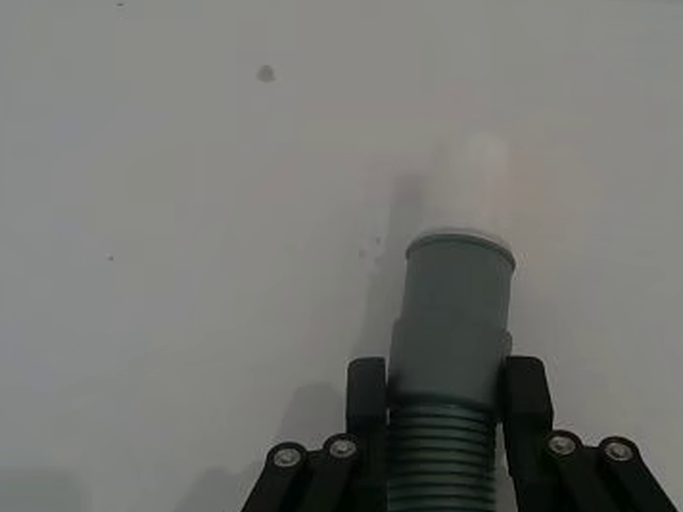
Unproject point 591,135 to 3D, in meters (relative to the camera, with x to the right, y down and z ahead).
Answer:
(0.072, -0.035, 0.212)

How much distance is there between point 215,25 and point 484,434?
15.5 cm

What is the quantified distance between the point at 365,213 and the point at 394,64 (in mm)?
52

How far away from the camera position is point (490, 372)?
0.166 metres

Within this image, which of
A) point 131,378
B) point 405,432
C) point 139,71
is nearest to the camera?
point 405,432

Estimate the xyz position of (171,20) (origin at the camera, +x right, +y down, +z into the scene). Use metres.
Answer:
(-0.053, -0.074, 0.248)

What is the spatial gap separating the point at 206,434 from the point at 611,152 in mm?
133

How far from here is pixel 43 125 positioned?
0.764 ft

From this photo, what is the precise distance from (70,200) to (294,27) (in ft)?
0.279

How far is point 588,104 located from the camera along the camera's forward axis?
217 millimetres

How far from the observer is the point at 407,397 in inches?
6.47

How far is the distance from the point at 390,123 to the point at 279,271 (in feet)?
0.180

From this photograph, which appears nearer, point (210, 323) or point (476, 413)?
point (476, 413)

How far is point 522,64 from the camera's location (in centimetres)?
22.6

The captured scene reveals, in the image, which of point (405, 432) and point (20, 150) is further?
point (20, 150)

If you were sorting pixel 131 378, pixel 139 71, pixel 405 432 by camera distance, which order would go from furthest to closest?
pixel 139 71
pixel 131 378
pixel 405 432

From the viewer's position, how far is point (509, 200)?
20.0 cm

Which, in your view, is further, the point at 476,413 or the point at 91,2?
the point at 91,2

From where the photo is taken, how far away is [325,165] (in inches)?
8.52

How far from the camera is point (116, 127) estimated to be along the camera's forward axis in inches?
9.07

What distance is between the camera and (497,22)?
0.235 metres

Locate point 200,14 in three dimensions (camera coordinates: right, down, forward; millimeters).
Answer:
(-44, -76, 247)

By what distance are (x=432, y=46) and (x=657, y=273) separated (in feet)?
0.318
